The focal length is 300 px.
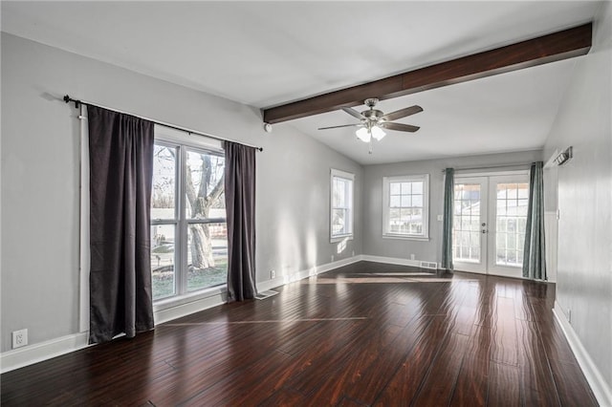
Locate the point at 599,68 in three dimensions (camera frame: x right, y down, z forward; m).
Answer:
(2.19, -1.01, 2.28)

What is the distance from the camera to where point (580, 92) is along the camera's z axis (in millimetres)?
2818

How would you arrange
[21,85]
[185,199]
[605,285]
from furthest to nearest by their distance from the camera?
[185,199], [21,85], [605,285]

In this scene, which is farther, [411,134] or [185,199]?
[411,134]

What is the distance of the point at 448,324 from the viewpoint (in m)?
3.53

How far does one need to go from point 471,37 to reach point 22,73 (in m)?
3.77

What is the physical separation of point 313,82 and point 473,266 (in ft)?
16.8

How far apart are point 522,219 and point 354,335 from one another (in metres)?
4.63

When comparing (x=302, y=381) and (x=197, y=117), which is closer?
(x=302, y=381)

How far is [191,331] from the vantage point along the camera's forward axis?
3299mm

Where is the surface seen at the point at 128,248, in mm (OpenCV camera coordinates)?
(-1786, 457, 3068)

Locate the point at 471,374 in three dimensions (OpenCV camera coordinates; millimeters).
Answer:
(1348, 1387, 2477)

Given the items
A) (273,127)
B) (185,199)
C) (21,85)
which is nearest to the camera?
(21,85)

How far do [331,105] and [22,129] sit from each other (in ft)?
10.1

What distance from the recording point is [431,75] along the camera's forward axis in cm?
313

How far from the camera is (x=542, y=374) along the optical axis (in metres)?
2.50

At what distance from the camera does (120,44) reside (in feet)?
8.89

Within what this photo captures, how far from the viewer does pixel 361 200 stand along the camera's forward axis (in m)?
7.79

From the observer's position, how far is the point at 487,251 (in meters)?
6.16

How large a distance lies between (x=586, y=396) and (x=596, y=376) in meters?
0.16

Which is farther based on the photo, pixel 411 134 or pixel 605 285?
pixel 411 134

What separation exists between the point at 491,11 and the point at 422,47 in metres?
0.60

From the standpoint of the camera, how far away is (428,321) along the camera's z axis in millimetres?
3615
